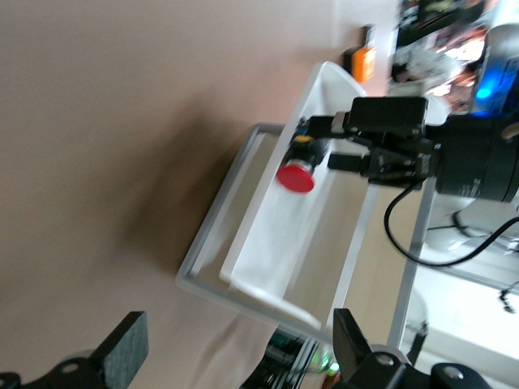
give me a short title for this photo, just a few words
robot arm at work
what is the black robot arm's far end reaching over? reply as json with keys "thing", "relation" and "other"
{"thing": "end of the black robot arm", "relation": "over", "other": "white tray"}
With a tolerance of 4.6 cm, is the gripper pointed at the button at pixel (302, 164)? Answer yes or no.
no
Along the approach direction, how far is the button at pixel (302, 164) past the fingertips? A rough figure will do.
14 cm
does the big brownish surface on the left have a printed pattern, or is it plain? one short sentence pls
it's plain, with just some soft shadows on it.
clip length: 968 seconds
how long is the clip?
968 seconds
